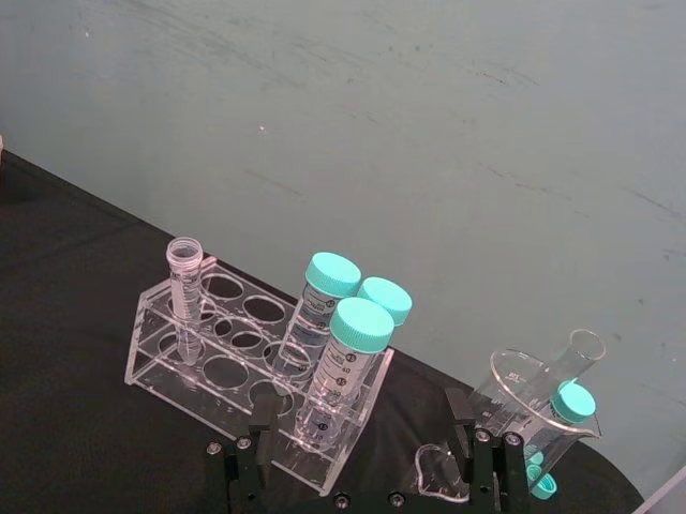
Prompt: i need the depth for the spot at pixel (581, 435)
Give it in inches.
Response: 10 inches

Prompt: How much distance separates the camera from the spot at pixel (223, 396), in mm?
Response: 278 millimeters

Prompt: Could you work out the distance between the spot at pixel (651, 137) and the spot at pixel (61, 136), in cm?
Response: 109 centimeters

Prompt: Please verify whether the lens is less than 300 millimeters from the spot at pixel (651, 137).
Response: nope

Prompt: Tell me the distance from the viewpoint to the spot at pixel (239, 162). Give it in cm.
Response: 81 centimeters

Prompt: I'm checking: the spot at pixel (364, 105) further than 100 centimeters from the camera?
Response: nope

